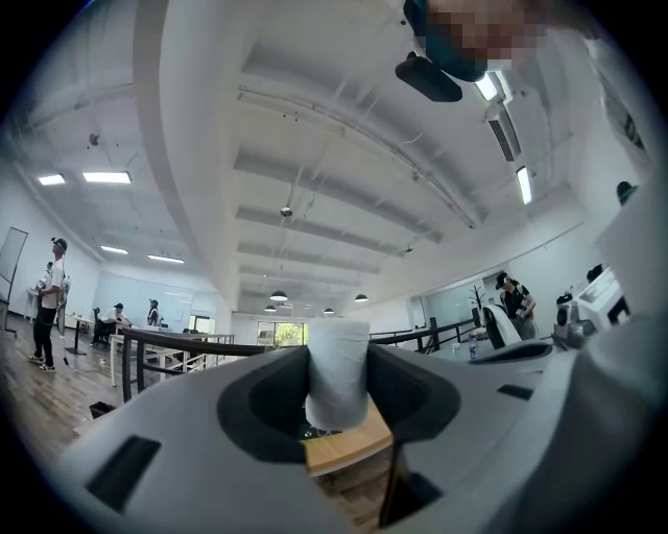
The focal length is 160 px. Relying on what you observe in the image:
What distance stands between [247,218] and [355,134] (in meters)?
2.80

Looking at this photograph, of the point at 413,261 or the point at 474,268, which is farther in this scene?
the point at 413,261

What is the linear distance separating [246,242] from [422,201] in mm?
4755

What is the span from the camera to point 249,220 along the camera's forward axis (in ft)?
10.74

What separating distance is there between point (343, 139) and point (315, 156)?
0.63 metres

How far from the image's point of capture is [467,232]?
3778mm

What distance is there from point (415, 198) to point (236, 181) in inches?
140.59

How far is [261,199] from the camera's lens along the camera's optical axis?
9.723 ft

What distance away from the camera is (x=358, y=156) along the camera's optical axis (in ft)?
7.12

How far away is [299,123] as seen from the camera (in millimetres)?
1650

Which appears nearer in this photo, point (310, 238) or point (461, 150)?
point (461, 150)

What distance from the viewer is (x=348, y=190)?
2.82m

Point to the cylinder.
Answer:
[336, 370]

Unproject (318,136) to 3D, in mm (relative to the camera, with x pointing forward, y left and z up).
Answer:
(1844, 221, 1872)

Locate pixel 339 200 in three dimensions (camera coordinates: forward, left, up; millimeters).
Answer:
(2831, -98, 1268)

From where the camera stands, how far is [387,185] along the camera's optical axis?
2681 mm

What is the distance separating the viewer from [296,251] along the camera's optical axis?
498.8 cm

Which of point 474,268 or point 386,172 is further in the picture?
point 474,268
